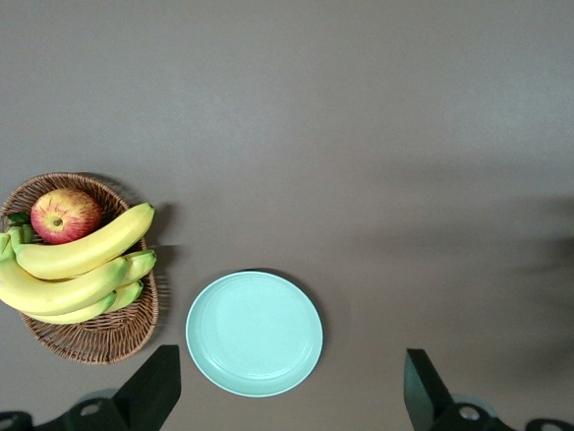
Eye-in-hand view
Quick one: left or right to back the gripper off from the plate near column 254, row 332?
right
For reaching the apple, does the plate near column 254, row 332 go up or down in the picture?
up
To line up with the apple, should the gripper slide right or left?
left
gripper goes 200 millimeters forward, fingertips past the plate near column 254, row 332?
no
